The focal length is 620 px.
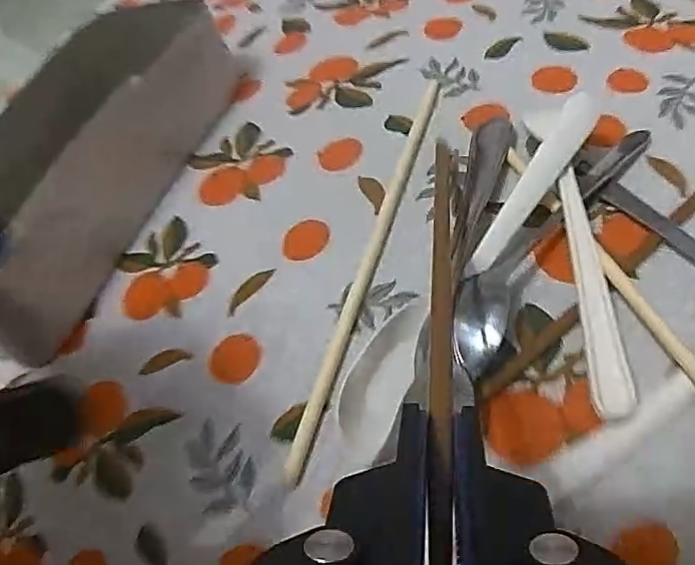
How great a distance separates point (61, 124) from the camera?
363 mm

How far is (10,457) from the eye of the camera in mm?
111

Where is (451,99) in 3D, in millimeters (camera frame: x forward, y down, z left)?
(278, -86, -47)

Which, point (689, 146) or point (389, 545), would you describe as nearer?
point (389, 545)

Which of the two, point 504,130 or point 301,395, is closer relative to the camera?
point 301,395

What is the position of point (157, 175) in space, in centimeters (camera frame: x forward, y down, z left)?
(29.8, -5.3, 9.7)

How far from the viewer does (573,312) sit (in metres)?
0.195

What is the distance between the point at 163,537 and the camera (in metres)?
0.197

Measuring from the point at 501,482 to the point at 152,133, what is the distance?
0.826ft

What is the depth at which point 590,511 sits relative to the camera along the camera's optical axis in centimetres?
15.9

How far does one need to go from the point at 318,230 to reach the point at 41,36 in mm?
496

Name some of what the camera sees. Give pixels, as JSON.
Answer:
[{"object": "dark chopstick", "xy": [440, 301]}]

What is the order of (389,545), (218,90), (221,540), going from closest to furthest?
(389,545) < (221,540) < (218,90)

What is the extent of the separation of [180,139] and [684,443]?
26.7 centimetres

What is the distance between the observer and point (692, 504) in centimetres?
14.9

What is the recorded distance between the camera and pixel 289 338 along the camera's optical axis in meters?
0.228

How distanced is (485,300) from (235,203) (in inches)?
5.18

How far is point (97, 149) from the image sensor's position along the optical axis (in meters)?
0.262
